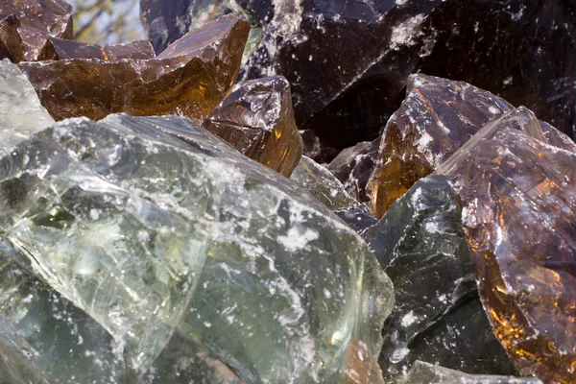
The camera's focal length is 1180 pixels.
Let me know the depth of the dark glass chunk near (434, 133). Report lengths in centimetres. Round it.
165 cm
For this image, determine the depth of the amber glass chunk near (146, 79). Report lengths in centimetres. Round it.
173 cm
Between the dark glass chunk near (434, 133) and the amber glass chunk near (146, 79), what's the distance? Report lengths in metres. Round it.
0.43 m
